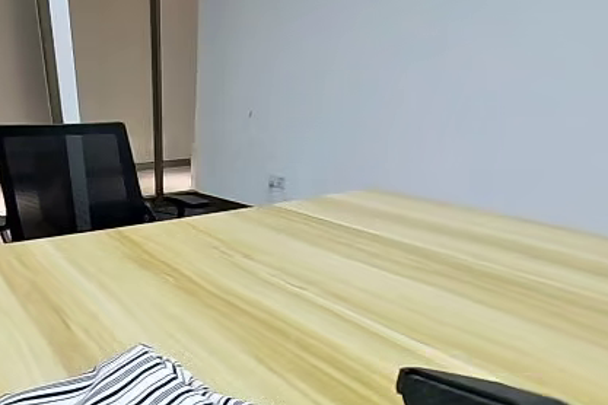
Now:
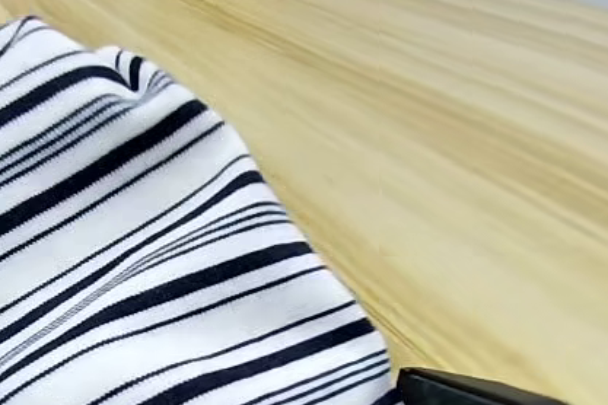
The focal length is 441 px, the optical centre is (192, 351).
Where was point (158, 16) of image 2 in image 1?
[98, 259]
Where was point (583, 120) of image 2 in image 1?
[350, 318]
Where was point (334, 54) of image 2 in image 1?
[210, 282]
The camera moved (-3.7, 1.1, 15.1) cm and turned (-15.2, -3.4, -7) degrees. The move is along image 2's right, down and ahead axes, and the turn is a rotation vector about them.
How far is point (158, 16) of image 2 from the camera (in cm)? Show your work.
Match in image 1: (98, 259)
Lens distortion: small
Corrected for the turn = (98, 259) rotated by (15.2, 3.4, 7) degrees = (138, 118)
Disparity in y = 118 - 16 = 102 px
Pixels from centre = 118 - 351 = -233 px
Depth = (focal length * move down - pixels from centre * move ahead) / disparity = (441 * 1.1 - (-233) * 15.1) / 102 = (485.1 - (-3518.3)) / 102 = 4003.4 / 102 = 39.2 cm
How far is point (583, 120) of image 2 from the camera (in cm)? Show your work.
Match in image 1: (350, 318)
Lens distortion: small
Corrected for the turn = (350, 318) rotated by (15.2, 3.4, 7) degrees = (400, 216)
Disparity in x = 400 - 583 = -183 px
Pixels from centre = 400 - 192 = 208 px
Depth = (focal length * move right - pixels from centre * move ahead) / disparity = (441 * (-3.7) - 208 * 15.1) / (-183) = (-1631.7 - 3140.8) / (-183) = -4772.5 / (-183) = 26.1 cm
